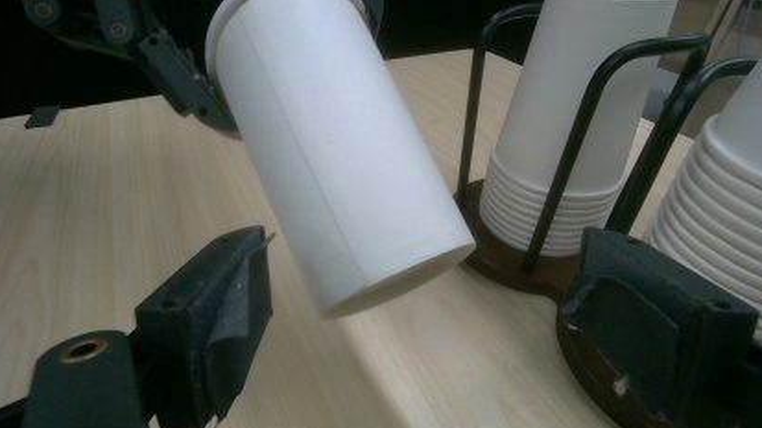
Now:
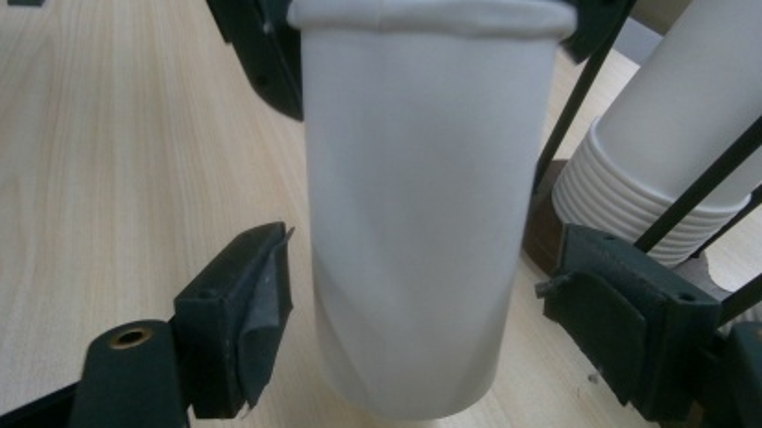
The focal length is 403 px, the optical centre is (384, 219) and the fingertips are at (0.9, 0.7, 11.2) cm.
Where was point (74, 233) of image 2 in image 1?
[82, 295]
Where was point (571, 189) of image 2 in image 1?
[490, 203]
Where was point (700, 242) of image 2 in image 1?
[600, 222]
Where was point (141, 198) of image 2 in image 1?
[135, 260]
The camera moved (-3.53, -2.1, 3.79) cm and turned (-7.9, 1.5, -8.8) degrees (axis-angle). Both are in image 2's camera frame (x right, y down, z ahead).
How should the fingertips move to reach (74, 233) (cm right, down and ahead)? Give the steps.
In image 1: (82, 295)
Lens distortion: small
With the camera's turn undone = (82, 295) rotated by (7.9, -1.5, 8.8) degrees = (64, 192)
Parallax in y = 192 - 233 = -41 px
Pixels from centre = 192 - 219 = -27 px
Depth = (focal length · move down - pixels from centre · move ahead) / parallax = (403 · (-2.1) - (-27) · 3.79) / (-41) = (-846.3 - (-102.33)) / (-41) = -743.97 / (-41) = 18.1 cm
Right of the camera ≈ -14.1 cm
Down from the camera ≈ 0.6 cm
Offset = (right, down, depth) - fingertips = (-14.1, 0.6, 18.1) - (0.9, 0.7, 11.2) = (-15.0, -0.1, 6.9) cm
Is that point where the fingertips would close? no
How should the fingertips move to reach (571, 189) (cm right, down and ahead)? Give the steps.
In image 1: (490, 203)
Lens distortion: small
With the camera's turn undone = (490, 203) rotated by (7.9, -1.5, 8.8) degrees = (486, 163)
Parallax in x = 486 - 571 = -85 px
Pixels from centre = 486 - 384 = 102 px
Depth = (focal length · move right - pixels from centre · move ahead) / parallax = (403 · (-3.53) - 102 · 3.79) / (-85) = (-1422.59 - 386.58) / (-85) = -1809.17 / (-85) = 21.3 cm
Right of the camera = (x - centre x) · depth / focal length = (571 - 384) · 21.3 / 403 = 9.9 cm
Down from the camera = (y - centre y) · depth / focal length = (189 - 219) · 21.3 / 403 = -1.6 cm
Offset = (right, down, depth) - fingertips = (9.9, -1.6, 21.3) - (0.9, 0.7, 11.2) = (9.0, -2.3, 10.1) cm
Is that point where the fingertips would close? no
